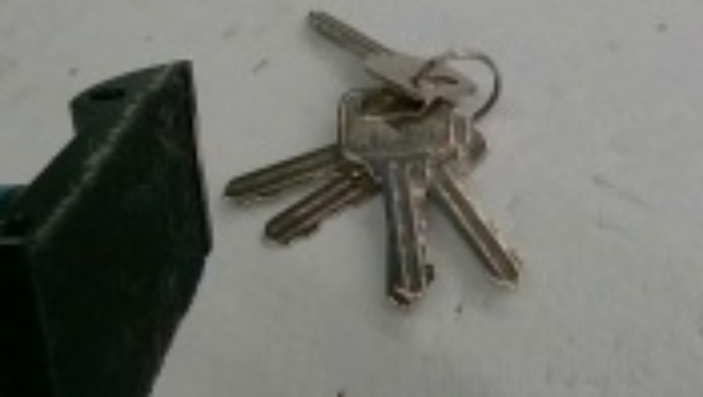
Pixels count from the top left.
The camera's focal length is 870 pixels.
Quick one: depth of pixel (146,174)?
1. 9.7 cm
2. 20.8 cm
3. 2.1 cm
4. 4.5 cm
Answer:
1.
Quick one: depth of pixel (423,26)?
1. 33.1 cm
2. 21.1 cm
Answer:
2.
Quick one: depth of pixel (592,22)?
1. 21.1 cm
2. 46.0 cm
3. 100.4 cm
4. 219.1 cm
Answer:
1.
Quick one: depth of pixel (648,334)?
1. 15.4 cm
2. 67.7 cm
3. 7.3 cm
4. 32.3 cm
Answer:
1.
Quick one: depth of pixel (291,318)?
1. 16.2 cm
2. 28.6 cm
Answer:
1.
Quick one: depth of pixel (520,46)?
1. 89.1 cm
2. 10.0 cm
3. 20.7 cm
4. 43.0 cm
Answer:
3.
